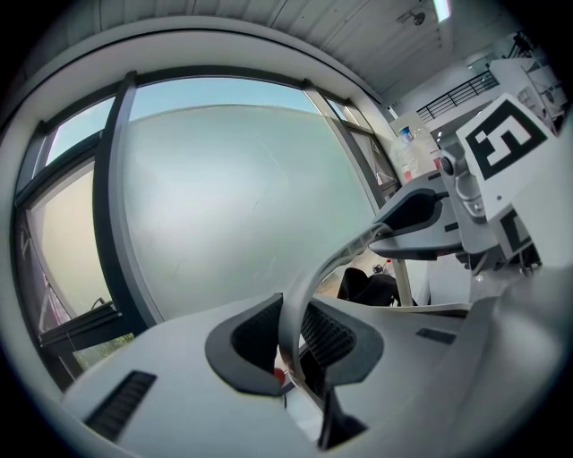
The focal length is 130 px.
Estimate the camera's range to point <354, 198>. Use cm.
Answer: Approximately 102 cm.
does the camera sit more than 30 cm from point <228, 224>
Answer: yes
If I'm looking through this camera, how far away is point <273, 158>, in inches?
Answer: Around 29 in.
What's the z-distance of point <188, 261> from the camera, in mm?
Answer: Looks like 449 mm.
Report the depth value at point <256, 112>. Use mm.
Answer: I'd estimate 759 mm.
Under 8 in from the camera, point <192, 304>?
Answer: no
